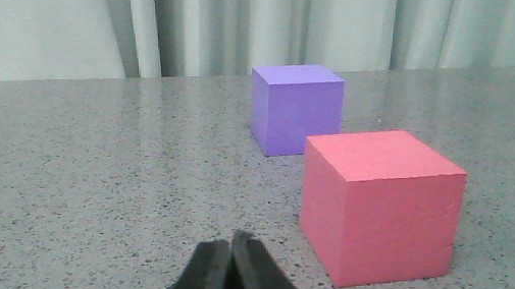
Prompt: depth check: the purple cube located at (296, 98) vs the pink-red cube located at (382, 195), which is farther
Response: the purple cube

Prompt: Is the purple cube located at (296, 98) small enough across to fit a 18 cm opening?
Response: yep

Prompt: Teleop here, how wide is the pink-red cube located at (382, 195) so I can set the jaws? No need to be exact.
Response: around 9 cm

